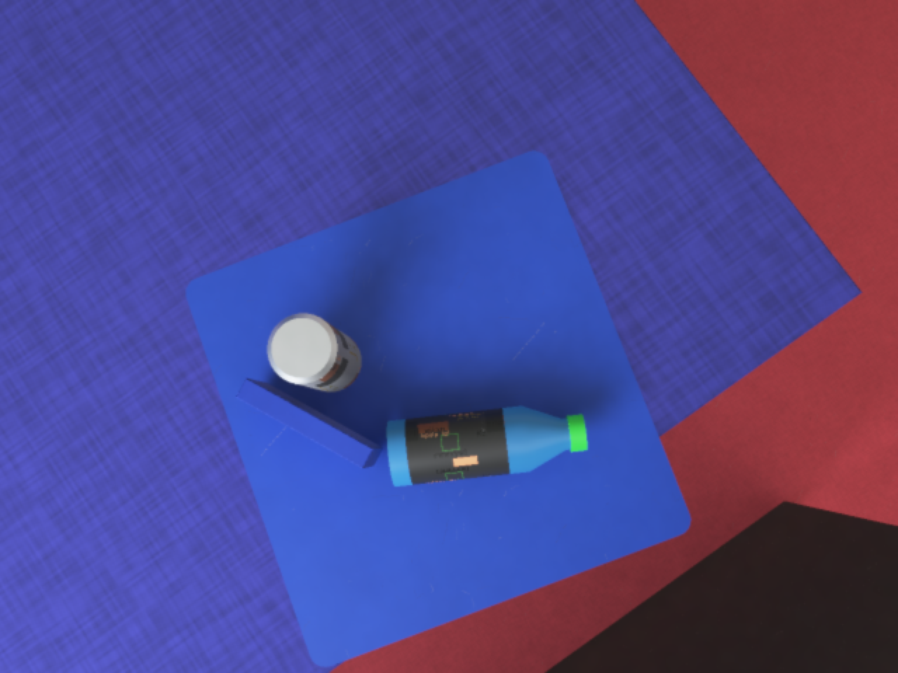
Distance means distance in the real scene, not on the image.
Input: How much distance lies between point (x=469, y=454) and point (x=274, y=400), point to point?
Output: 164mm
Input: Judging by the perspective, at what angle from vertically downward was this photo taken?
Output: 7 degrees
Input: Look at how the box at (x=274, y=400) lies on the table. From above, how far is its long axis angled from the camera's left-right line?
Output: 29 degrees
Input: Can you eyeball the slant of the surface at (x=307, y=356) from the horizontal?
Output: 0 degrees
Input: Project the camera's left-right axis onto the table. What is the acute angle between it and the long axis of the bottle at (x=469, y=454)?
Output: 6 degrees
